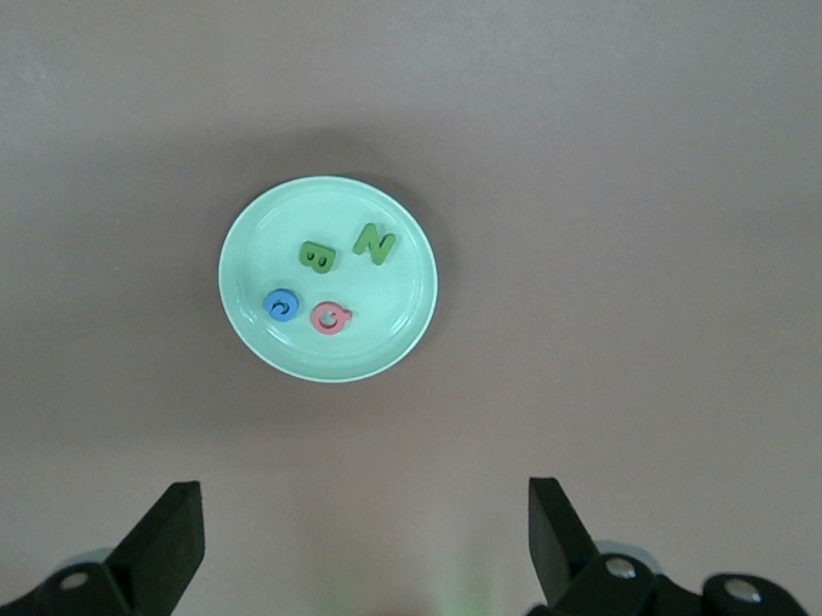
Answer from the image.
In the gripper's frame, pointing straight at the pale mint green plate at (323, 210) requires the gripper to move up.
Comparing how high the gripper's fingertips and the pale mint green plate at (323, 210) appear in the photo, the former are lower.
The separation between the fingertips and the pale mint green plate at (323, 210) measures 36 cm.
